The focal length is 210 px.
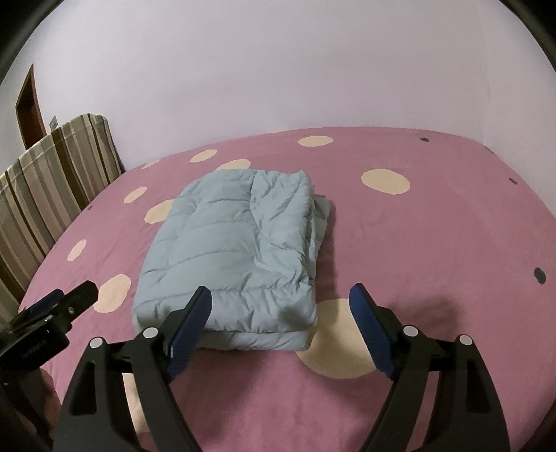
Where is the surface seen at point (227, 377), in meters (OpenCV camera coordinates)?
(-0.054, 0.143, 0.174)

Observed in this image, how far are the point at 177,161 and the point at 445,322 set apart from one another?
0.90m

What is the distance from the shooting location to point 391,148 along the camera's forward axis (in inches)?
19.21

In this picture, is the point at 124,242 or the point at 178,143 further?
the point at 178,143

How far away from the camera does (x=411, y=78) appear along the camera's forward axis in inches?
20.09

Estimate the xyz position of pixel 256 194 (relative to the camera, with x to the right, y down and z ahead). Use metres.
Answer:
(-0.037, -0.055, 0.308)

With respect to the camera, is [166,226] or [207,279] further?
[166,226]

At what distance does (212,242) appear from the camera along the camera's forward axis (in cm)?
24.6

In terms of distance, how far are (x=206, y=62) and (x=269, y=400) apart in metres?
0.94

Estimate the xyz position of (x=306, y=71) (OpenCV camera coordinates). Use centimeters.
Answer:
(8.5, -55.3, 58.6)

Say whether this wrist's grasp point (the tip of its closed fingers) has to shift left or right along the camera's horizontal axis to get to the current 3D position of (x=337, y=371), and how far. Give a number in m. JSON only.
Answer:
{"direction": "right", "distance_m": 0.051}

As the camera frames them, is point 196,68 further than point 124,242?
Yes

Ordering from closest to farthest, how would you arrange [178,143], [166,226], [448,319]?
[448,319] → [166,226] → [178,143]

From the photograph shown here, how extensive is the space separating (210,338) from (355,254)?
200mm

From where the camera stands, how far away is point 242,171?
342mm

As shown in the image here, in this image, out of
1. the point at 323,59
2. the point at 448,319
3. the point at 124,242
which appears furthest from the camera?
the point at 323,59

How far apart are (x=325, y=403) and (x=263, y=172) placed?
12.57 inches

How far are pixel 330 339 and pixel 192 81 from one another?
36.36 inches

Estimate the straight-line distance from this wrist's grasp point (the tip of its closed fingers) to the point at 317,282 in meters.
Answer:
0.13

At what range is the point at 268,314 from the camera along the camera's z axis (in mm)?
189

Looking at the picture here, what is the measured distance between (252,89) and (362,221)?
25.72 inches

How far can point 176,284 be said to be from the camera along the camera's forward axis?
222mm

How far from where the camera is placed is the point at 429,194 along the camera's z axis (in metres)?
0.32

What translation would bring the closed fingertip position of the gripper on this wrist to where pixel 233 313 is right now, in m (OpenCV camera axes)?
(-0.047, 0.039, 0.061)

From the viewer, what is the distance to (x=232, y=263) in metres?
0.23

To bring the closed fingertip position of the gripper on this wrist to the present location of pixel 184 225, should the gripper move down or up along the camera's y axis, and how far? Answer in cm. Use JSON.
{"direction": "up", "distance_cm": 4.8}

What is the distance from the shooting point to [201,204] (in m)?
0.30
